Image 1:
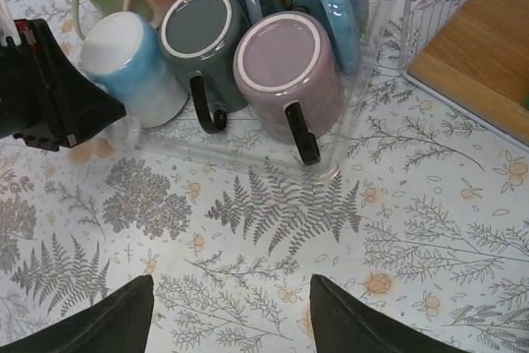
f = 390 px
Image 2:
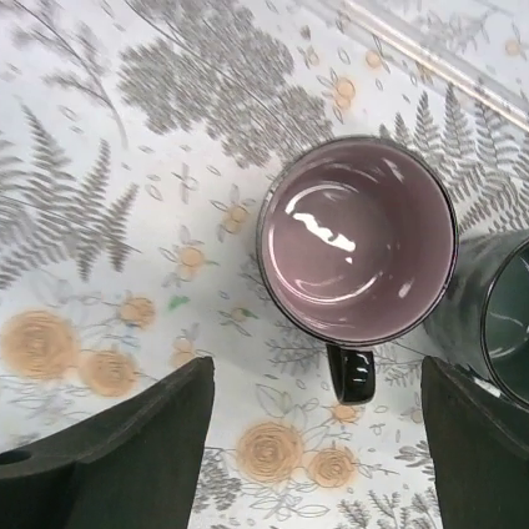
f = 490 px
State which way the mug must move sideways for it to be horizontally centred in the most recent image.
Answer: left
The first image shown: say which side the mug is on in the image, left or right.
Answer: left
